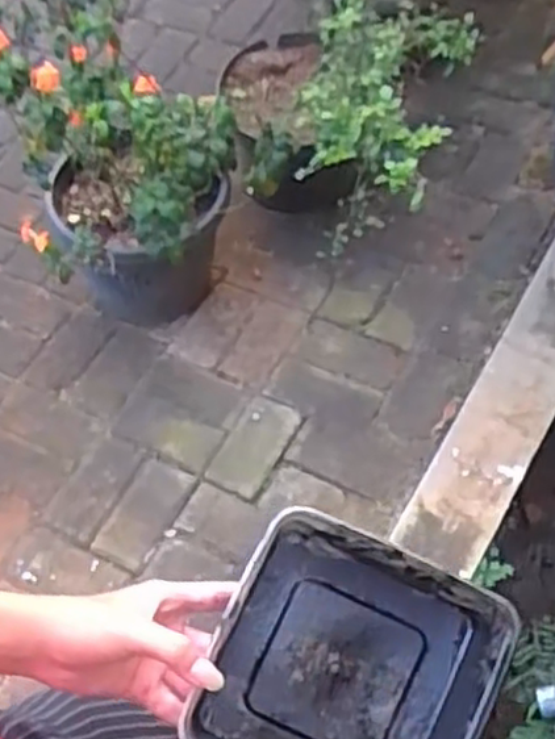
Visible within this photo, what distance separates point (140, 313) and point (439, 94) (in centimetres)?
87.6

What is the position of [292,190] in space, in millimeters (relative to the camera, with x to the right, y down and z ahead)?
(28, -377, 2019)

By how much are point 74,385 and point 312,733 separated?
1.262m

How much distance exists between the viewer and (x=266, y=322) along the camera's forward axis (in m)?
1.798

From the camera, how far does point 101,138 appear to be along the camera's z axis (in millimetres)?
1341

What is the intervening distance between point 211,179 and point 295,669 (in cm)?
110.5

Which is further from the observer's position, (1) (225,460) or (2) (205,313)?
(2) (205,313)

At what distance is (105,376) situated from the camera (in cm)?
173.4

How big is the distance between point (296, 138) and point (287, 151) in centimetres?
2.9

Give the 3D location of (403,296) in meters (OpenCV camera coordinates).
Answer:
(0.243, -0.136, 1.831)

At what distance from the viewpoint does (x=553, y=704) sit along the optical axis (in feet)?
3.617

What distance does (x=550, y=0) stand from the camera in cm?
244.1

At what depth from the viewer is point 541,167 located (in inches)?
81.90

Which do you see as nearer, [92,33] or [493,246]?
[92,33]

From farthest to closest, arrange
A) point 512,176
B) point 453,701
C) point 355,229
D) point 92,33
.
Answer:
point 512,176
point 355,229
point 92,33
point 453,701

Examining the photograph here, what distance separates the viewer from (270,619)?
558 mm

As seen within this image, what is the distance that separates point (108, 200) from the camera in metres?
1.624

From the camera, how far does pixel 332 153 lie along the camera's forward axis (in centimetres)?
134.8

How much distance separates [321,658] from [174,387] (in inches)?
46.50

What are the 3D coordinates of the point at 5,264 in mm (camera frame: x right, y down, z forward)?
(-571, -216, 1895)

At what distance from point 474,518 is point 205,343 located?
65.3 centimetres

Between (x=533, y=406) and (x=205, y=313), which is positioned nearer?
(x=533, y=406)

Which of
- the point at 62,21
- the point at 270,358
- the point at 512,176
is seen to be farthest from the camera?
the point at 512,176
